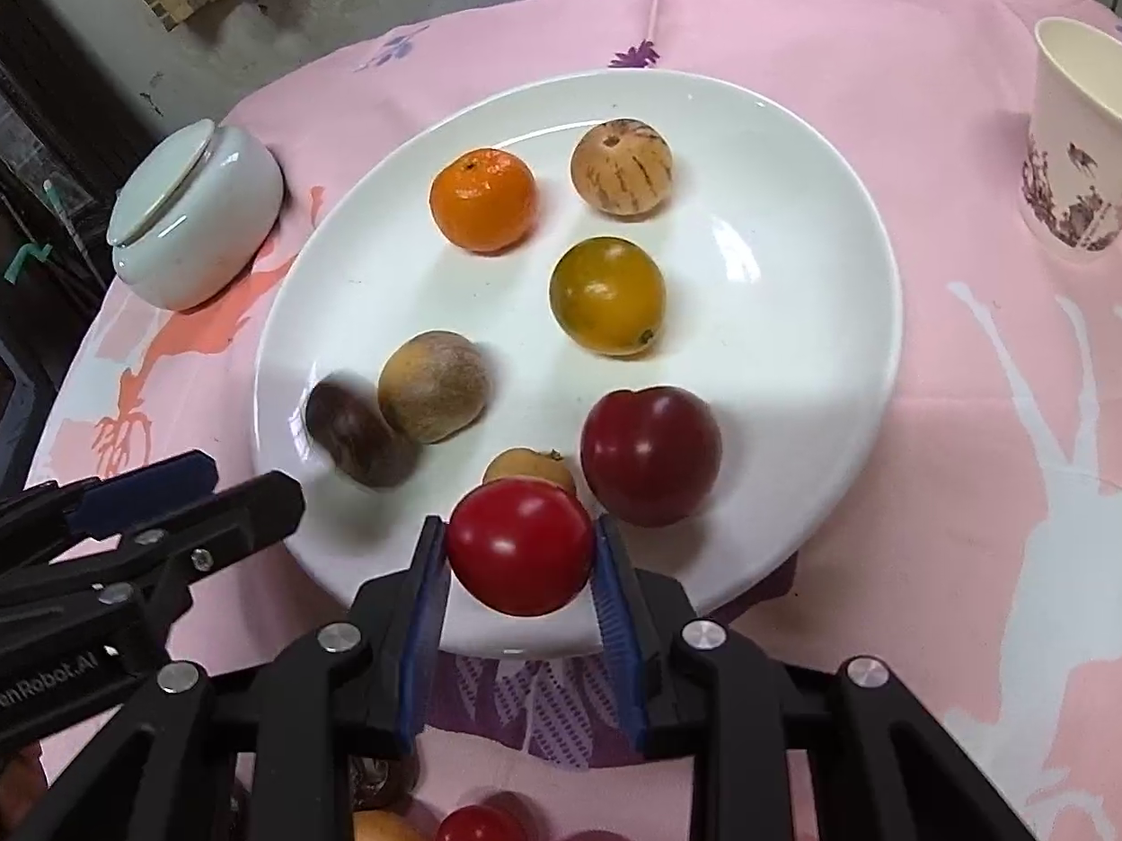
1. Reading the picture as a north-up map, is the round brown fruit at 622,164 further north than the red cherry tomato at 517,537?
yes
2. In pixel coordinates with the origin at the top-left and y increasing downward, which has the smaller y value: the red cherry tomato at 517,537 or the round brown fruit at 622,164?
the round brown fruit
